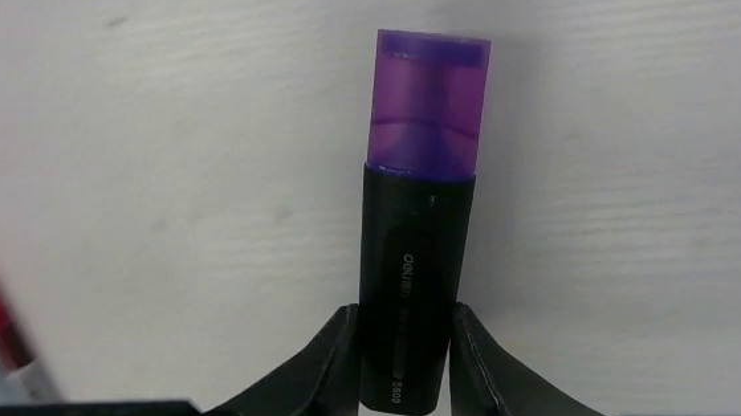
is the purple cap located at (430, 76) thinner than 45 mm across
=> yes
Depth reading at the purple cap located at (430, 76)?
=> roughly 116 mm
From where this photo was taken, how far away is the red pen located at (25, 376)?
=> roughly 198 mm
